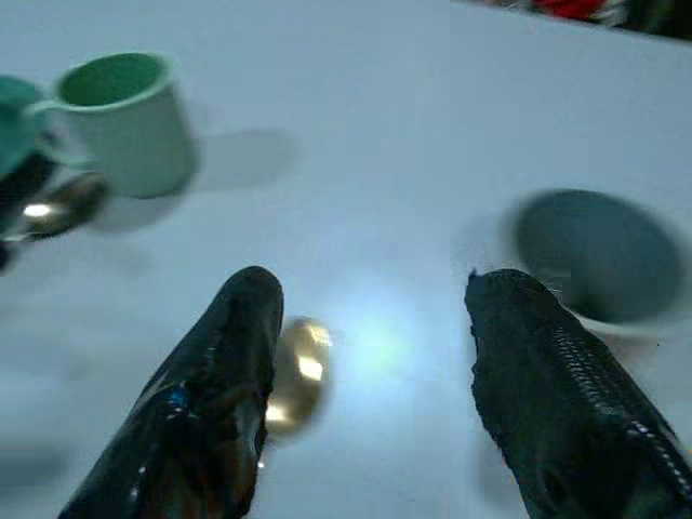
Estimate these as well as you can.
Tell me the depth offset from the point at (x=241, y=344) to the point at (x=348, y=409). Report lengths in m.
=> 0.15
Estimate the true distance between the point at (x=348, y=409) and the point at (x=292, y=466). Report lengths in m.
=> 0.04
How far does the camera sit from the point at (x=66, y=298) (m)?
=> 0.27
